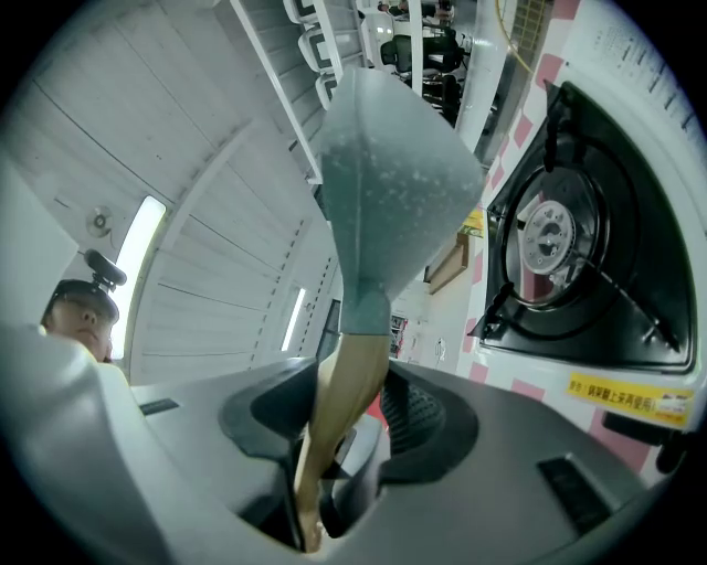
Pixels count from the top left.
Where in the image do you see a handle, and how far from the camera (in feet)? [341, 397], 0.2 ft
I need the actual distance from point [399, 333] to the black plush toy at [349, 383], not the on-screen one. There isn't a black plush toy in this view.
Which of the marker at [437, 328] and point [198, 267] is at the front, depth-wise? I can't spot any marker.
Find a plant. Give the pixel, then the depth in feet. There isn't a plant in this view.
